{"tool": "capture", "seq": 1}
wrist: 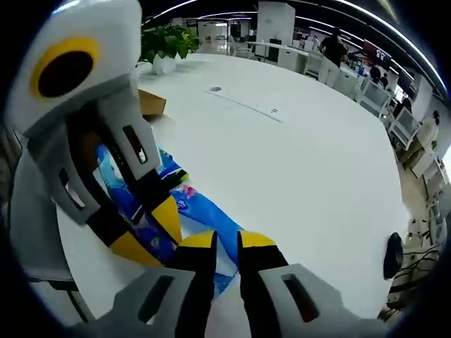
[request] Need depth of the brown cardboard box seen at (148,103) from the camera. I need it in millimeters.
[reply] Roughly 282mm
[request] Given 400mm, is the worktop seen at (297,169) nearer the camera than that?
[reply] Yes
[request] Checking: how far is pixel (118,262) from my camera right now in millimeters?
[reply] Roughly 138mm
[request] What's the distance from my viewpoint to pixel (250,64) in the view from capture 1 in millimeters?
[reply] Roughly 695mm
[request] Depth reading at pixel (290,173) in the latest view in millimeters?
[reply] Roughly 239mm
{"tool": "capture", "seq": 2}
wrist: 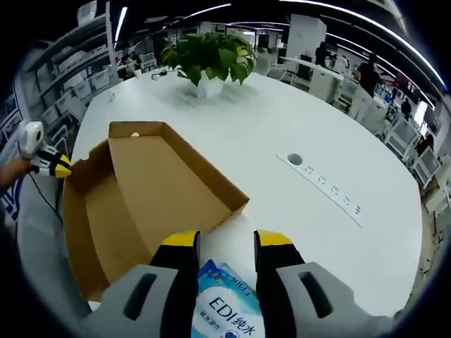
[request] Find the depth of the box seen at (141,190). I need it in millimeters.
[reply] Roughly 195mm
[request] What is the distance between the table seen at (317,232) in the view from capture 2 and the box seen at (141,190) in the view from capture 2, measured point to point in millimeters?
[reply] Roughly 310mm
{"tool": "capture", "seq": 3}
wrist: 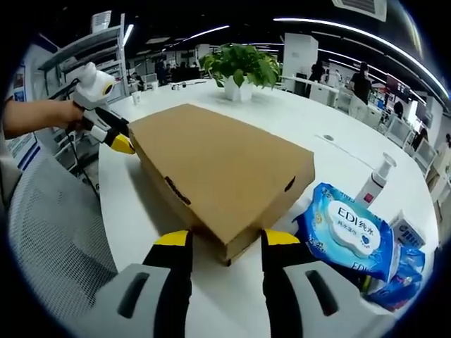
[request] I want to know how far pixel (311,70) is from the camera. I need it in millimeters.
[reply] Roughly 3677mm
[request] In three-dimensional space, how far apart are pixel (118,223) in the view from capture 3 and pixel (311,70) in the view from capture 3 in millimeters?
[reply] Roughly 5754mm
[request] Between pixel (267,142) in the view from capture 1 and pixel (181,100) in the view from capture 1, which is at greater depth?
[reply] Pixel (181,100) in the view from capture 1
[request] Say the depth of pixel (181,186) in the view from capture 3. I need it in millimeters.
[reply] Roughly 124mm
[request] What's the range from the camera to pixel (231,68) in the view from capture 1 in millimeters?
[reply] Roughly 626mm
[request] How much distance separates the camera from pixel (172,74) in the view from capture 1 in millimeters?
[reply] Roughly 612mm
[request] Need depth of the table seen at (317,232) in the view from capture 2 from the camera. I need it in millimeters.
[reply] Roughly 218mm
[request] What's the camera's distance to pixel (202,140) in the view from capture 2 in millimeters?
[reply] Roughly 384mm
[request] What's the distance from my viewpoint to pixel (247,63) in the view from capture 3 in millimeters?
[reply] Roughly 511mm
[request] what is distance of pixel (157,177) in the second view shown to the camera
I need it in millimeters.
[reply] Roughly 236mm
